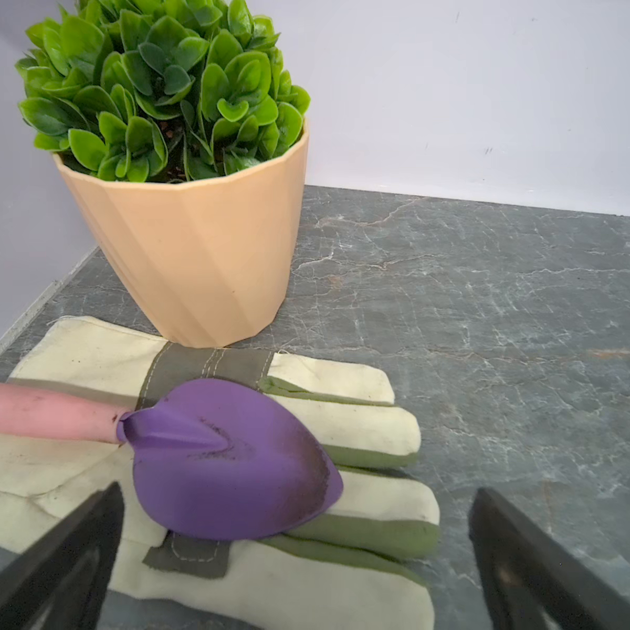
The straight-line distance between the gripper tips and the work glove at <321, 576> is 3.3 in.
The straight-line distance between the gripper tips and the potted plant at <164, 106> is 6.5 in.
